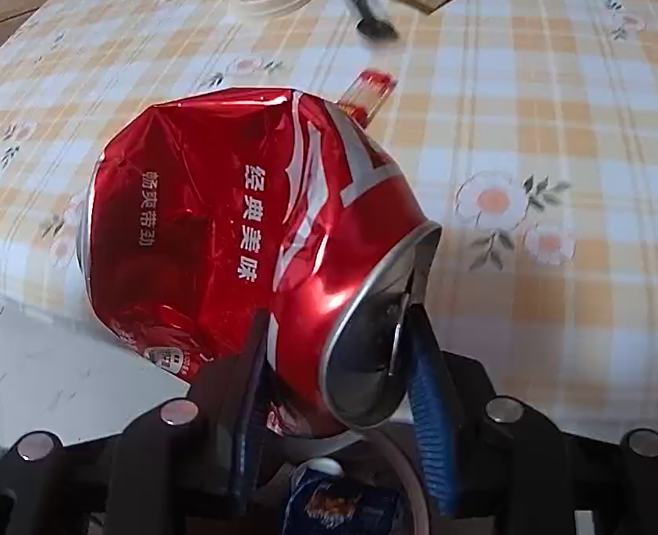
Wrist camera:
Operator: Which one is deeper in the image, the surface at [397, 396] or the surface at [624, 450]?
Robot: surface at [397, 396]
Operator: The surface at [282, 452] or the surface at [513, 65], which one's closer?
Robot: surface at [513, 65]
Operator: Okay, the surface at [116, 108] versus the surface at [507, 166]: which one's closer to the camera?
Robot: surface at [507, 166]
Operator: distance from camera to the surface at [585, 175], in millimetres? Just the number.
Robot: 238
Operator: How far is the surface at [624, 450] located from the surface at [397, 396], in millimetres? Just the number.
Robot: 59
